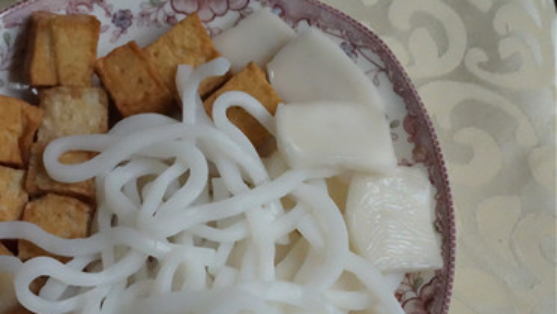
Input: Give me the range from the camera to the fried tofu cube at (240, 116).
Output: 17.8 inches
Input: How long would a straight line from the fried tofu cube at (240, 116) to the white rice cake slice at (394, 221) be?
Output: 2.8 inches
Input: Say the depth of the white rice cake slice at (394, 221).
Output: 17.2 inches
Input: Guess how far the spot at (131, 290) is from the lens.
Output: 17.1 inches
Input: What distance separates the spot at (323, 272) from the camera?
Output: 16.8 inches
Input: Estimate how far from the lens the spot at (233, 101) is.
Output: 17.4 inches
